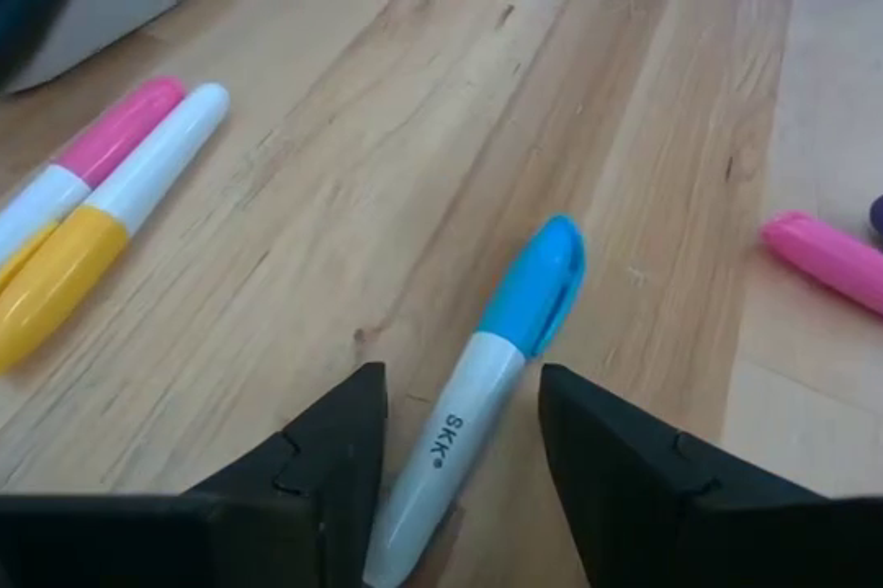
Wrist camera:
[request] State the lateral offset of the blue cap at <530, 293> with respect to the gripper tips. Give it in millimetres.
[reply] right 15
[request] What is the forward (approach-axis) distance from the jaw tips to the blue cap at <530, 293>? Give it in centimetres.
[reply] 1.3
